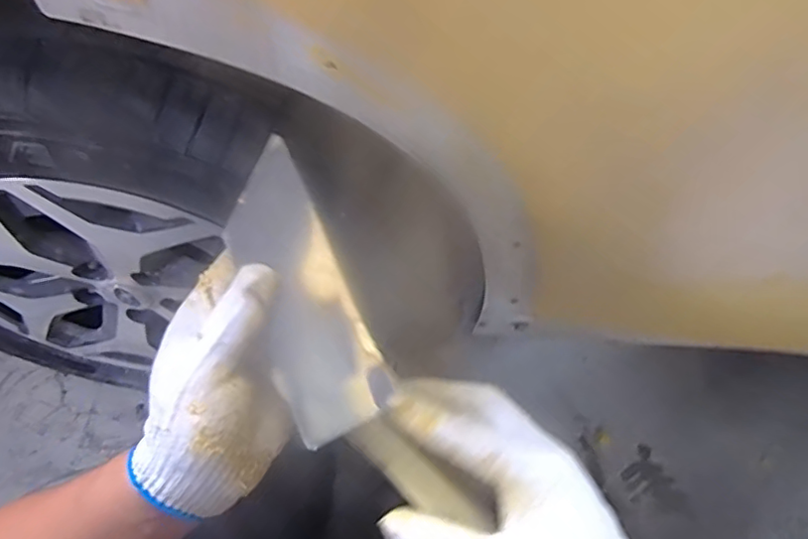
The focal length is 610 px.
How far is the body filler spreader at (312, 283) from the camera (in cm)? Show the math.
Edge pixels: (259, 159), (375, 418)
Physical span ≈ 14.1 cm
Span in the image = √((375 - 259)² + (418 - 159)²) = 284 px
Depth = focal length · physical span / span in the image = 610 · 14.1 / 284 = 30.3 cm
